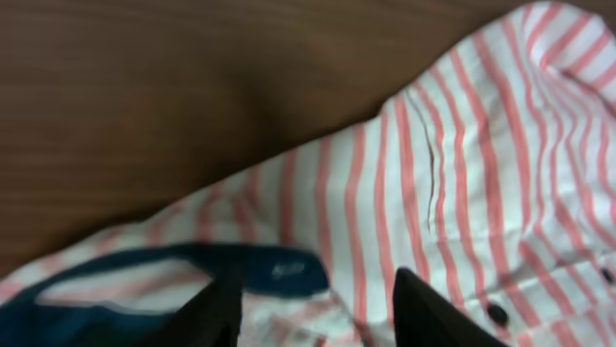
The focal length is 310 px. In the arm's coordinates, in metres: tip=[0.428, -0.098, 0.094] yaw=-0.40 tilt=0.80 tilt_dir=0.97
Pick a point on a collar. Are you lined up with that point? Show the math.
Collar: at (279, 272)
Going straight down, the gripper lands at: (278, 280)
Offset right in the picture: about 0.000 m
Offset up in the picture: about 0.004 m
Picture right, in the arm's axes = (cos(yaw), sin(yaw)) = (cos(-0.40), sin(-0.40)) = (0.921, -0.389)
Picture up, in the arm's axes = (-sin(yaw), cos(yaw)) = (0.389, 0.921)
Move = offset right * picture right + offset up * picture up = 0.000 * (0.921, -0.389) + 0.004 * (0.389, 0.921) = (0.002, 0.004) m
New position = tip + move = (0.428, -0.098) + (0.002, 0.004) = (0.430, -0.094) m
Length of the move = sqrt(0.002^2 + 0.004^2) = 0.004 m
Lined up (within 0.02 m)? 0.004 < 0.02, so yes
